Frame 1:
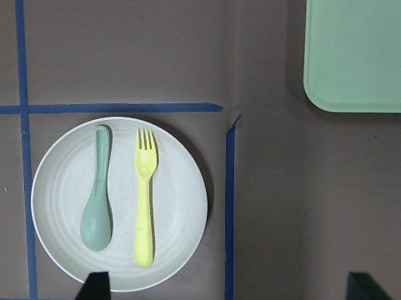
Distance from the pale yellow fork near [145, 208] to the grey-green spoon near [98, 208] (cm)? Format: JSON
{"result_cm": 5.6}

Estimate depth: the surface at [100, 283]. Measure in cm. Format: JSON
{"result_cm": 12.6}

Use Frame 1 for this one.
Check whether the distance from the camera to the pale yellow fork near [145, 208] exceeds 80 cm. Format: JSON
{"result": false}

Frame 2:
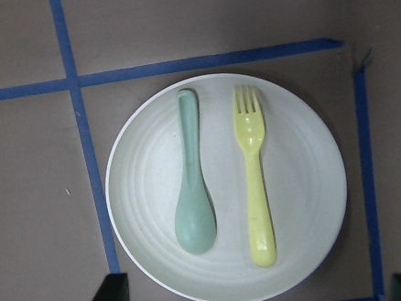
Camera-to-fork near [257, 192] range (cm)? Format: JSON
{"result_cm": 37.2}

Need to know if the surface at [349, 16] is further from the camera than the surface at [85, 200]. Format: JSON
{"result": false}

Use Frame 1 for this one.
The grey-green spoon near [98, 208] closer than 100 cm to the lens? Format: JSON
{"result": true}

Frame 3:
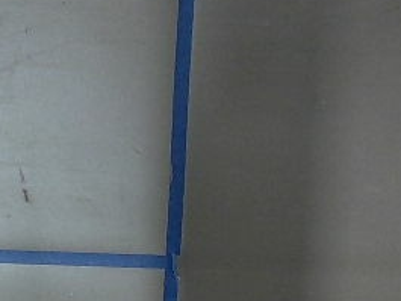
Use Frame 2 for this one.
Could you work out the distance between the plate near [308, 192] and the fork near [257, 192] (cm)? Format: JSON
{"result_cm": 4.9}

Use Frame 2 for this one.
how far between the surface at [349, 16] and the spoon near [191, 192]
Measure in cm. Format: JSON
{"result_cm": 20.0}

